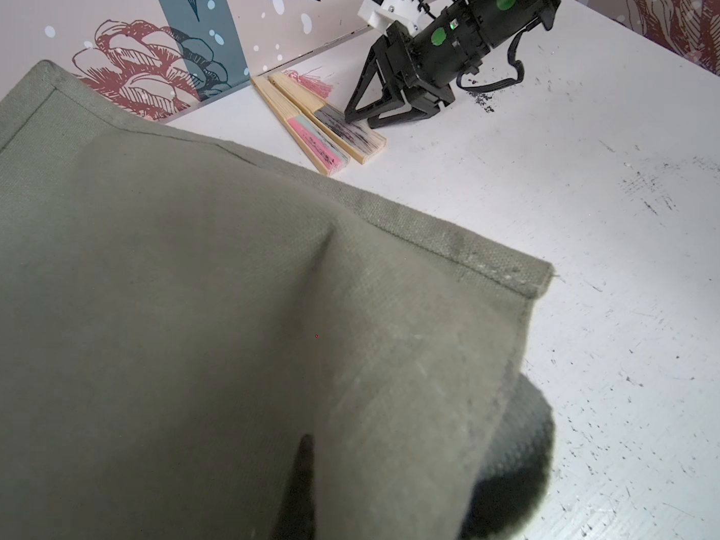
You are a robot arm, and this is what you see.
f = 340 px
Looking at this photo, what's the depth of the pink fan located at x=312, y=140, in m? ~0.432 metres
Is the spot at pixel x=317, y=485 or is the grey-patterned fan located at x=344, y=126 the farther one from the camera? The grey-patterned fan located at x=344, y=126
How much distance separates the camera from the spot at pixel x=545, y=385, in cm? ~32.8 centimetres
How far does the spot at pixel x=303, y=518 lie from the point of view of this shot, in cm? ~6.5 centimetres
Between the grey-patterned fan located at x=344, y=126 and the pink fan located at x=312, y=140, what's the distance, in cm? ~4.6 centimetres
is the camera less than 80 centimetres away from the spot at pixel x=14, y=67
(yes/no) Yes
